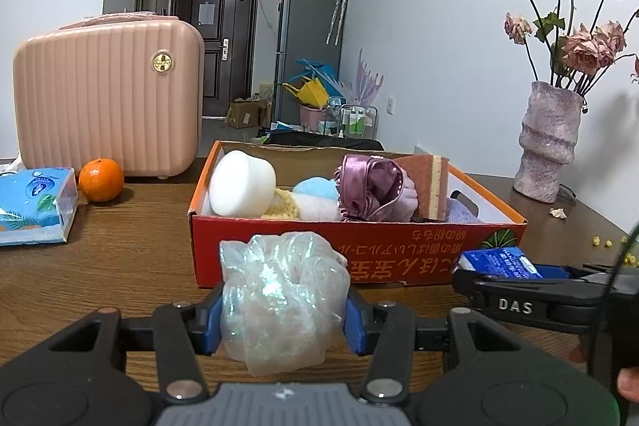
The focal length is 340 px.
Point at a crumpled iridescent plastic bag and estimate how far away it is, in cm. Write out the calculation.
Position in the image: (281, 303)
Opposite edges: (223, 305), (345, 303)
Apparent span = √((345 − 223)² + (305 − 303)²) = 122 px
True span ≈ 4.4 cm
Depth = focal length × true span / apparent span = 340 × 4.4 / 122 = 12.3 cm
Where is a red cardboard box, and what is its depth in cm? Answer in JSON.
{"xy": [357, 250], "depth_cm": 27.2}
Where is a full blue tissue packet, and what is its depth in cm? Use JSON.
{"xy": [18, 209], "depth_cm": 27.5}
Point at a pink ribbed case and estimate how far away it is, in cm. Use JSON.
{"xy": [105, 101], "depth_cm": 41.1}
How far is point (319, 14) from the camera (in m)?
2.624
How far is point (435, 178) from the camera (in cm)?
34.0
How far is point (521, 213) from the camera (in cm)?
49.5
